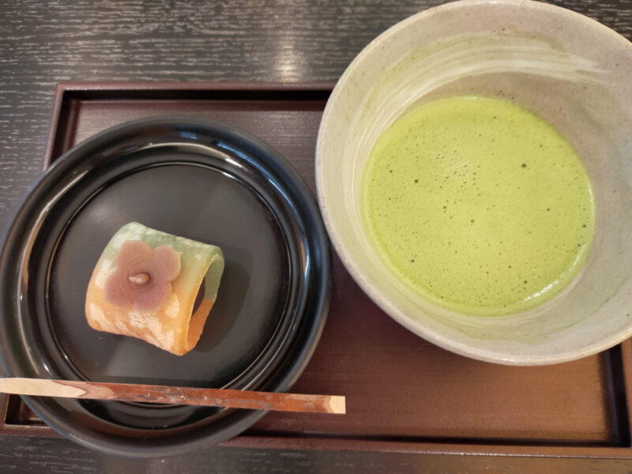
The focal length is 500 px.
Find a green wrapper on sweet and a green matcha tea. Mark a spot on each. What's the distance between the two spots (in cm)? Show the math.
Green wrapper on sweet: pixel (155, 287), depth ≈ 20.4 cm
Green matcha tea: pixel (478, 205), depth ≈ 19.5 cm
Gap across the image ≈ 13.3 cm
Depth gap = 20.4 - 19.5 = 0.9 cm
Distance = √(gap across the image² + depth gap²) = √(13.3² + 0.9²) = 13.3 cm
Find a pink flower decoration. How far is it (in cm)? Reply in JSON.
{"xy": [142, 276], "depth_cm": 20.1}
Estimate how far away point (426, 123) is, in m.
0.204
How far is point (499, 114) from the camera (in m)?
0.205
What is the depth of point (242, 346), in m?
0.200
